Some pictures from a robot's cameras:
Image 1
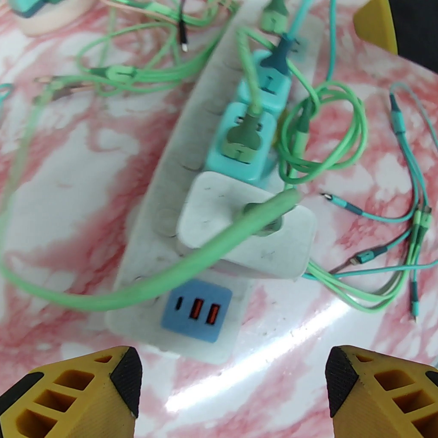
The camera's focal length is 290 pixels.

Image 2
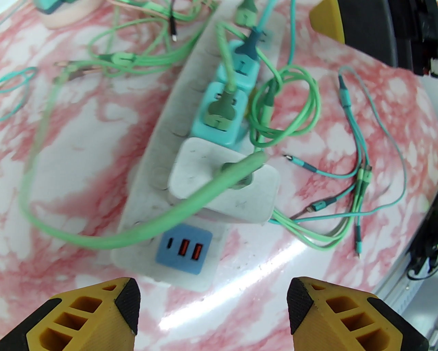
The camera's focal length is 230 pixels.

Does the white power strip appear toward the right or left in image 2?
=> Left
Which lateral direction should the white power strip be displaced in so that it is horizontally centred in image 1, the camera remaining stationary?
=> Right
